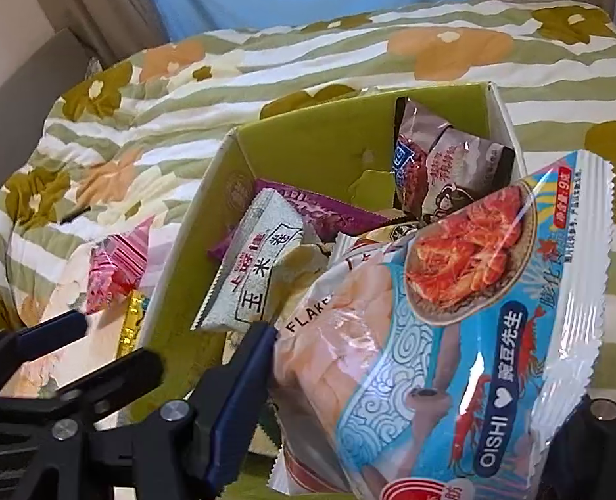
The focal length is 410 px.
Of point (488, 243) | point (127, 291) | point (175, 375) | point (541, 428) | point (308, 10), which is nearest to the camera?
point (541, 428)

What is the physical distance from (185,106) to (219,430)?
1.149 m

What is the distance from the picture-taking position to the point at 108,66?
154.3 centimetres

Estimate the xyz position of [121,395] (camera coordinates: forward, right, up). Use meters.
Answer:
(0.137, -0.074, -0.055)

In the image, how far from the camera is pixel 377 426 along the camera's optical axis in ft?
0.262

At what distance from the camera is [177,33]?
157.5 cm

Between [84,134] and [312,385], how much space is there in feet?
4.545

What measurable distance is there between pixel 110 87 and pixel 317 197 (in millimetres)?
1264

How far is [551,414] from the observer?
63 mm

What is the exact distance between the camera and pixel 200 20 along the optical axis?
1506 millimetres

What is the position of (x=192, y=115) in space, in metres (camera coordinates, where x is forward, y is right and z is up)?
(1.053, -0.334, 0.363)

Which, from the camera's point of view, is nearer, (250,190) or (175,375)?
(175,375)

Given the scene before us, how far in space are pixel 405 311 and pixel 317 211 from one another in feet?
0.789

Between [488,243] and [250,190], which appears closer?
[488,243]

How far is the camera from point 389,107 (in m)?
0.330

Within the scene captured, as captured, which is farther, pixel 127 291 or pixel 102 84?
pixel 102 84

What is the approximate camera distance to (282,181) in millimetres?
400

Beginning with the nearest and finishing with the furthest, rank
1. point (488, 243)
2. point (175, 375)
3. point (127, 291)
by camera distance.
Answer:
point (488, 243)
point (175, 375)
point (127, 291)

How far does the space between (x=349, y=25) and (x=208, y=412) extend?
1231 mm

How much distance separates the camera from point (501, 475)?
0.205 feet

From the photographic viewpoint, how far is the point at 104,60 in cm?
152.1

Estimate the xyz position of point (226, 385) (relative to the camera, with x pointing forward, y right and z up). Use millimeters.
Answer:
(91, -20, -32)

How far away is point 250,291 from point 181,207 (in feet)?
2.147
